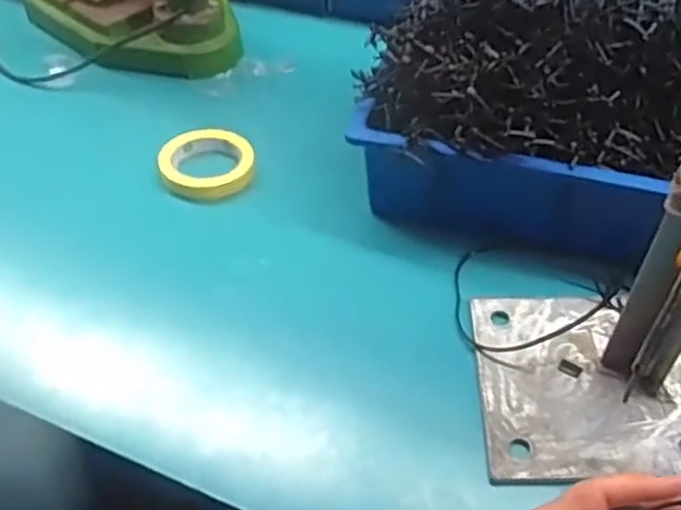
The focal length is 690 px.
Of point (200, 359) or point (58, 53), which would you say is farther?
point (58, 53)

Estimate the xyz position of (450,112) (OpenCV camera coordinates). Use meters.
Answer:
(0.104, -0.132, 0.653)

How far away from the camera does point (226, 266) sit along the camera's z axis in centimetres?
74.9

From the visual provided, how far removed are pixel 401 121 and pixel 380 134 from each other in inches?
1.00

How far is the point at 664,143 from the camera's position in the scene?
26.52 inches

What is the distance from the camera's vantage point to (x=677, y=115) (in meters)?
0.683

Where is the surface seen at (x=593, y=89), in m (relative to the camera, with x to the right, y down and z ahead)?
(0.235, -0.152, 0.637)

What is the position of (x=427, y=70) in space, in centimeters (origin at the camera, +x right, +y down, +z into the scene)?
(8.3, -16.8, 65.1)

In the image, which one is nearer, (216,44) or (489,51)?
(489,51)

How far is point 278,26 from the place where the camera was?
41.33 inches

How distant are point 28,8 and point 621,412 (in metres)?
0.946

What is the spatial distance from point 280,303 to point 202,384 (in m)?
0.113

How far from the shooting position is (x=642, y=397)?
585 mm

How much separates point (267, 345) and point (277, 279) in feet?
0.245

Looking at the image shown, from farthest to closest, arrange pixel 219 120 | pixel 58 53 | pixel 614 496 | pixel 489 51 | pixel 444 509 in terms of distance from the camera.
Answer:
pixel 58 53 → pixel 219 120 → pixel 489 51 → pixel 444 509 → pixel 614 496

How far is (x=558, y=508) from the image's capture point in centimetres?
39.2

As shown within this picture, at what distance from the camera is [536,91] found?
63.0 cm

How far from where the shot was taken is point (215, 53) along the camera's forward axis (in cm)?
95.8

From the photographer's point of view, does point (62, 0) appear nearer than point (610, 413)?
No

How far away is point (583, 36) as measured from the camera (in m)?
0.625

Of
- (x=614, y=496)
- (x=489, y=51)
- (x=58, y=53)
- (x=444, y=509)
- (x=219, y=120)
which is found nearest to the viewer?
(x=614, y=496)

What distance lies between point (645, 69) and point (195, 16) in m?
0.560

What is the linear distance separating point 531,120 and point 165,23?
1.709ft
